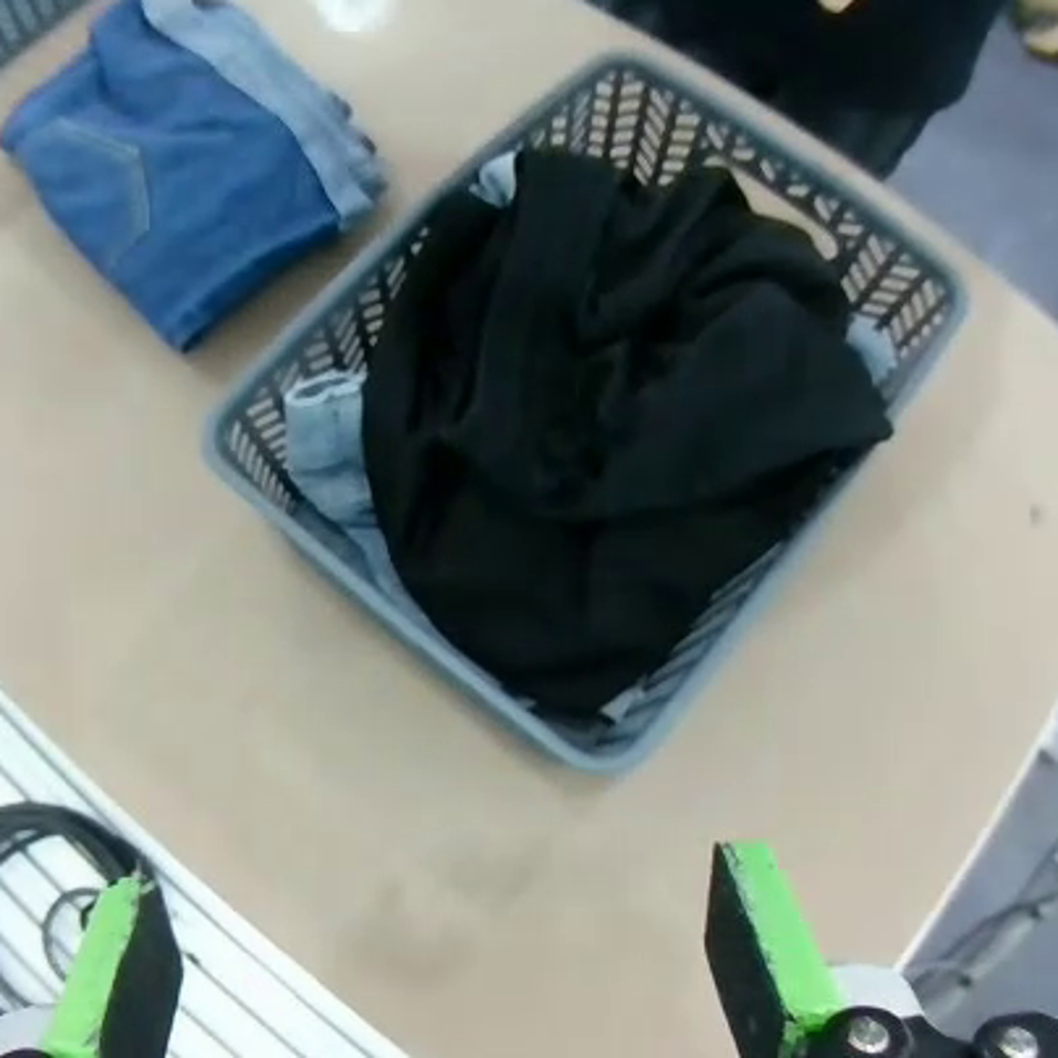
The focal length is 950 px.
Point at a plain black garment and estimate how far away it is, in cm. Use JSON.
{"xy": [616, 396], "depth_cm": 36.3}
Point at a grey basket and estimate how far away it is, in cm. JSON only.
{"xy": [627, 113], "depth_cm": 45.5}
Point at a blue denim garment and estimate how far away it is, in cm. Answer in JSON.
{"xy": [179, 179], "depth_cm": 50.4}
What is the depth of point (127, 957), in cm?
11.4
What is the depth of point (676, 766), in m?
0.47
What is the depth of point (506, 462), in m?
0.37
